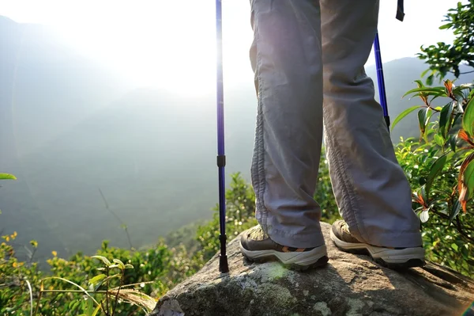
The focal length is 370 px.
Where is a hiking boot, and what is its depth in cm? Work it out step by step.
Pixel: (375, 251)
Endpoints: (331, 234), (423, 264)
Apparent size = √((423 − 331)² + (264 − 234)²) = 97 px
Real size ≈ 22.1 cm
Distance from the camera = focal length × real size ÷ apparent size = 370 × 22.1 ÷ 97 = 84.3 cm
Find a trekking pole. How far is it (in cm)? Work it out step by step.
Pixel: (381, 81)
Endpoints: (375, 34), (389, 130)
Apparent size = √((389 − 375)² + (130 − 34)²) = 97 px
Real size ≈ 30.3 cm
Distance from the camera = focal length × real size ÷ apparent size = 370 × 30.3 ÷ 97 = 115.6 cm
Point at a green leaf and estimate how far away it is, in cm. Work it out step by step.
Pixel: (428, 91)
Endpoints: (403, 95), (444, 91)
Apparent size = √((444 − 403)² + (95 − 91)²) = 41 px
Real size ≈ 10.6 cm
Distance from the camera = focal length × real size ÷ apparent size = 370 × 10.6 ÷ 41 = 95.7 cm
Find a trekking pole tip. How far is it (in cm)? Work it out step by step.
Pixel: (223, 255)
Endpoints: (222, 234), (223, 272)
Apparent size = √((223 − 222)² + (272 − 234)²) = 38 px
Real size ≈ 8.9 cm
Distance from the camera = focal length × real size ÷ apparent size = 370 × 8.9 ÷ 38 = 86.7 cm
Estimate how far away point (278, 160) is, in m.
0.82
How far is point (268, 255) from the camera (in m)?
0.85
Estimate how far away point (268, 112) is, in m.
0.83
